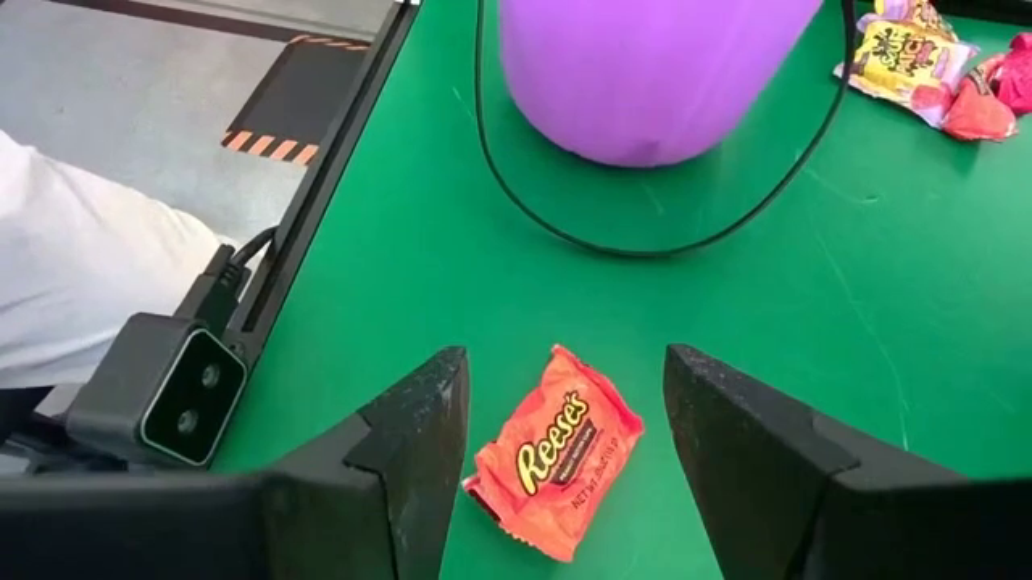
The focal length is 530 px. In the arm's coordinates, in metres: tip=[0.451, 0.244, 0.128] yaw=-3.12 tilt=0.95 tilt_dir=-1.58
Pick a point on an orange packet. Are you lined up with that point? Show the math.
Orange packet: pixel (550, 466)
Spot straight below the gripper: (532, 489)
Error right in the image ~ 0.007 m
Error up in the image ~ 0.009 m
Image right, in the arm's axes = (cos(yaw), sin(yaw)) = (cos(-3.12), sin(-3.12)) = (-1.000, -0.022)
Image up, in the arm's axes = (-sin(yaw), cos(yaw)) = (0.022, -1.000)
Move = error right * image right + error up * image up = 0.007 * (-1.000, -0.022) + 0.009 * (0.022, -1.000) = (-0.007, -0.009) m
Target = tip + move = (0.451, 0.244) + (-0.007, -0.009) = (0.444, 0.235) m
Distance to move = sqrt((-0.007)**2 + (-0.009)**2) = 0.011 m
Lined up (within 0.02 m)? 0.011 < 0.02, so yes
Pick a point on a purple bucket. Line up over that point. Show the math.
Purple bucket: pixel (639, 74)
Spot straight below the gripper: (532, 489)
Error right in the image ~ 0.046 m
Error up in the image ~ 0.161 m
Image right, in the arm's axes = (cos(yaw), sin(yaw)) = (cos(-3.12), sin(-3.12)) = (-1.000, -0.022)
Image up, in the arm's axes = (-sin(yaw), cos(yaw)) = (0.022, -1.000)
Move = error right * image right + error up * image up = 0.046 * (-1.000, -0.022) + 0.161 * (0.022, -1.000) = (-0.042, -0.162) m
Target = tip + move = (0.451, 0.244) + (-0.042, -0.162) = (0.409, 0.082) m
Distance to move = sqrt((-0.042)**2 + (-0.162)**2) = 0.167 m
Already lined up (within 0.02 m)? 0.167 >= 0.02, so no
